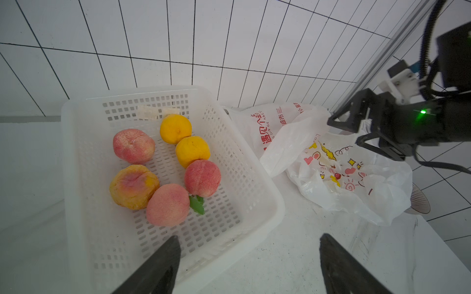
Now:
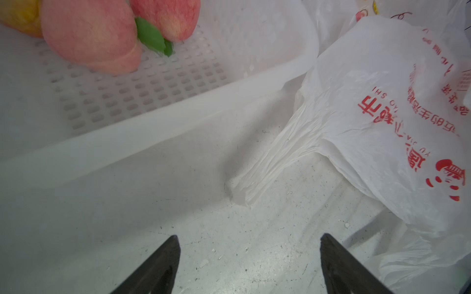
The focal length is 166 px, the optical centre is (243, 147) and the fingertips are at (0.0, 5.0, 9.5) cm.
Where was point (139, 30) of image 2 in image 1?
[191, 203]
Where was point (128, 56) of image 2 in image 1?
[183, 217]
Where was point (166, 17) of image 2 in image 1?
[203, 190]
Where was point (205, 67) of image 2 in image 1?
[222, 207]
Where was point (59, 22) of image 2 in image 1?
[158, 211]
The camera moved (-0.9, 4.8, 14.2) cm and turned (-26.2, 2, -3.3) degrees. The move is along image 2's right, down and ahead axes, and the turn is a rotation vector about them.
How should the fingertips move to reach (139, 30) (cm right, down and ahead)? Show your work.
Match in image 1: (191, 203)
Lens distortion: small, but non-square pixels can throw off triangulation
Depth by eye ≈ 14.6 cm
Right of the camera ≈ -9.2 cm
Down from the camera ≈ -9.7 cm
Offset = (right, down, depth) − fingertips = (-9.2, -9.7, 14.6) − (0.0, 5.0, 9.5) = (-9.2, -14.7, 5.1) cm
Would closing now pinch that exact spot? no
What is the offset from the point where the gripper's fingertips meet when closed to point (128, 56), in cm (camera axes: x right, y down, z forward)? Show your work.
Match in image 1: (183, 217)
Lens distortion: small, but non-square pixels can throw off triangulation
Depth by eye ≈ 14.4 cm
Right of the camera ≈ -10.1 cm
Down from the camera ≈ -7.4 cm
Offset = (right, down, depth) − fingertips = (-10.1, -7.4, 14.4) − (0.0, 5.0, 9.5) = (-10.1, -12.4, 4.9) cm
Would closing now pinch that exact spot? no
